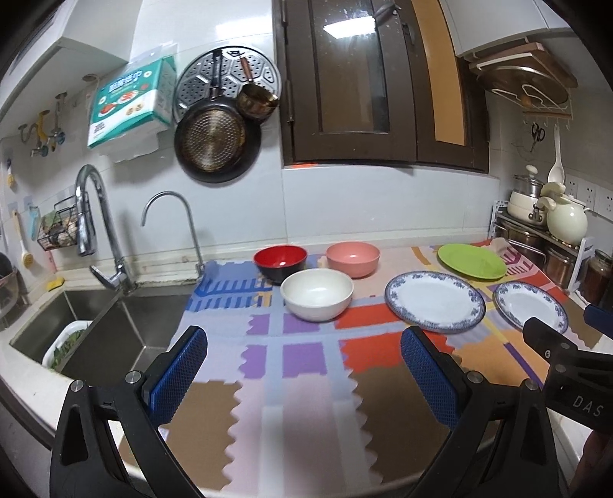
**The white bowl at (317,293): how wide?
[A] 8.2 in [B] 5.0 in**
B

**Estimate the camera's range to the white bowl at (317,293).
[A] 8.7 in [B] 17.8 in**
B

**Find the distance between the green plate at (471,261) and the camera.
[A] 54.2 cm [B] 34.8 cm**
A

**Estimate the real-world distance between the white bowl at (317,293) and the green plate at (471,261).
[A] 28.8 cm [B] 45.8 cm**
B

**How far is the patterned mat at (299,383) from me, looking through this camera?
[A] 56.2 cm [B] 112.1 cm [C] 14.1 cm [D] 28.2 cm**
D

